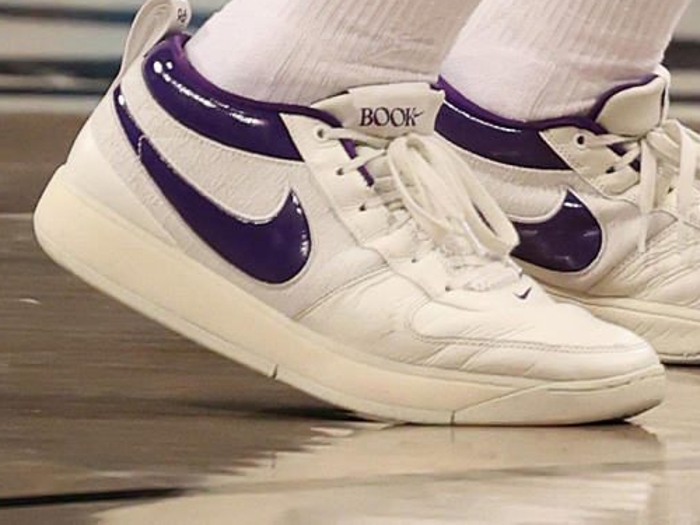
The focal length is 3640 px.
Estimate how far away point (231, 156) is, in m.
1.726
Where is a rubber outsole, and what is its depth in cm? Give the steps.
Pixel: (301, 347)
Edge pixels: (38, 235), (632, 415)
Span in pixels = sqrt((632 - 38)^2 + (415 - 235)^2) = 621 px
True span: about 29.3 cm
Depth = focal length * true span / span in pixels = 3640 * 29.3 / 621 = 171.7 cm
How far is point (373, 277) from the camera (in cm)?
172.1
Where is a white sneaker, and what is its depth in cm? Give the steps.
Pixel: (325, 249)
Edge pixels: (81, 132), (653, 405)
Span in pixels = sqrt((653 - 81)^2 + (405 - 132)^2) = 634 px
True span: about 30.0 cm
Depth = focal length * true span / span in pixels = 3640 * 30.0 / 634 = 172.2 cm
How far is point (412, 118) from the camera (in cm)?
175.0
